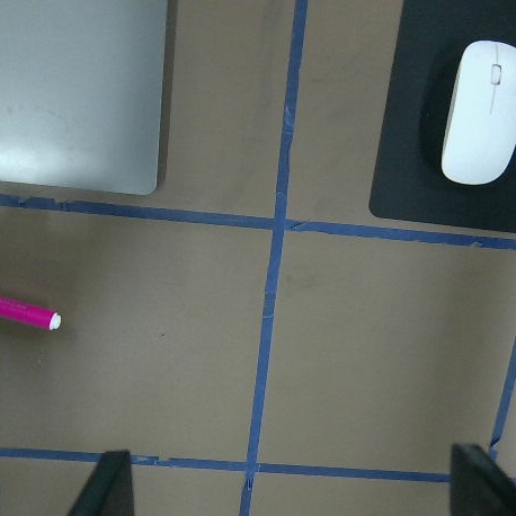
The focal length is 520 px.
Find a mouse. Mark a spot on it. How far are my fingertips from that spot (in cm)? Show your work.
Where the fingertips would meet: pixel (287, 460), depth ≈ 16.0 cm
Mouse: pixel (486, 115), depth ≈ 41.1 cm
Forward = object depth - fingertip depth = 41.1 - 16.0 = 25.1 cm
Right of the fingertips ≈ 17.5 cm
Down from the fingertips ≈ -18.1 cm
Total distance = √(forward² + right² + down²) = √(25.1² + 17.5² + (-18.1)²) = 35.6 cm
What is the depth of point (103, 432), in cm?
48.8
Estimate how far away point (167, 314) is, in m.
0.462
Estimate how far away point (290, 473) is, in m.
0.510
